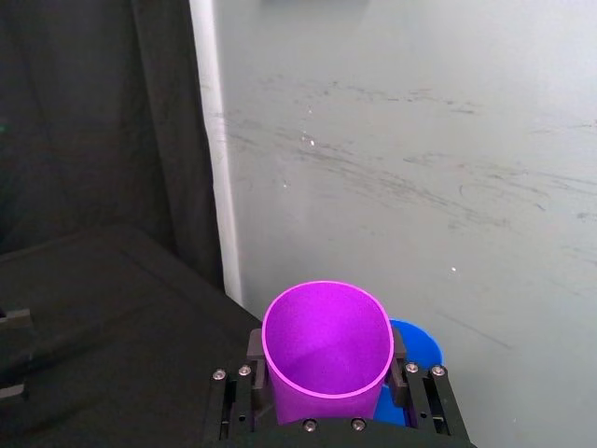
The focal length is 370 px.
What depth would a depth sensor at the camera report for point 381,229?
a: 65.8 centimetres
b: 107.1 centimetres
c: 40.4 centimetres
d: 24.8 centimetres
a

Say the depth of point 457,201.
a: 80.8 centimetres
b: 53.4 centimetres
b

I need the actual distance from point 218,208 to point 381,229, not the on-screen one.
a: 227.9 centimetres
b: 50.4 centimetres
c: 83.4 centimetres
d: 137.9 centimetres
b

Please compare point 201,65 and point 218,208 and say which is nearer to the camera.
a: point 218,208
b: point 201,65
b

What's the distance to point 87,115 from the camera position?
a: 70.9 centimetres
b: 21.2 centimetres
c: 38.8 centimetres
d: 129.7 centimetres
a

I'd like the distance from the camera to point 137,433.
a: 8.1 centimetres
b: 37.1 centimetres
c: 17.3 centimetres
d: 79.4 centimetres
b

